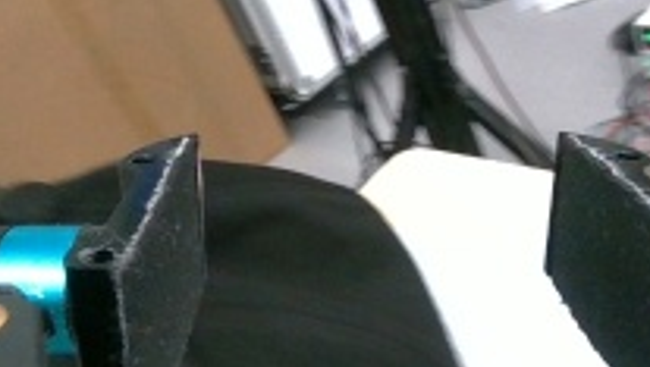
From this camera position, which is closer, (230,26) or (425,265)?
(425,265)

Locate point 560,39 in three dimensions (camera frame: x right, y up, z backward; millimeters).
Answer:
(692, 426, -2004)

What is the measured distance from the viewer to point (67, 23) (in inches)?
61.80

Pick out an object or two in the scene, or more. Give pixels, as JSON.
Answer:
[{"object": "hat", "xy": [303, 352]}]

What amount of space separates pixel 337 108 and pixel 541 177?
5.339ft

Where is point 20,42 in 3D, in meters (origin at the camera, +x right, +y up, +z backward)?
(-0.690, 0.320, -1.510)

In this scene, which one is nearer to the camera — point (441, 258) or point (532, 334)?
point (532, 334)

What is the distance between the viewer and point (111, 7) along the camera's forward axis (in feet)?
5.34

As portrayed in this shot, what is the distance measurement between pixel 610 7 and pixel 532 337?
1874mm

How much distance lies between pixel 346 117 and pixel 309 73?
177 millimetres

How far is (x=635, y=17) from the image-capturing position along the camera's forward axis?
1930 millimetres

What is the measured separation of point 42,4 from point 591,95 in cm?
135.4

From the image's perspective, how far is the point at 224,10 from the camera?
1900mm

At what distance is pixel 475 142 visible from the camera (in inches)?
57.30

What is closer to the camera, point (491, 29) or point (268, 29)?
point (268, 29)

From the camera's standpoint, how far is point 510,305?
43.6 cm

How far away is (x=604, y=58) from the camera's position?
184.4 cm

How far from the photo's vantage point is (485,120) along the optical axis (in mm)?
1406
